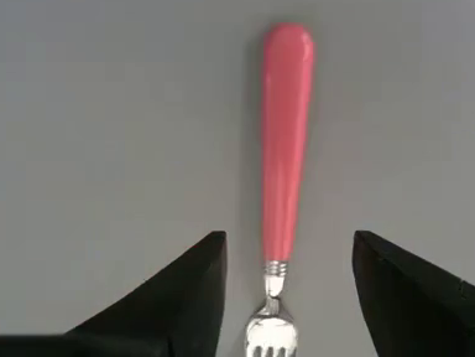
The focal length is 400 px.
Give me the depth of the lone pink-handled fork at 283,175. Roughly is fine. Tell me briefly. -> It's roughly 7 inches from the lens.
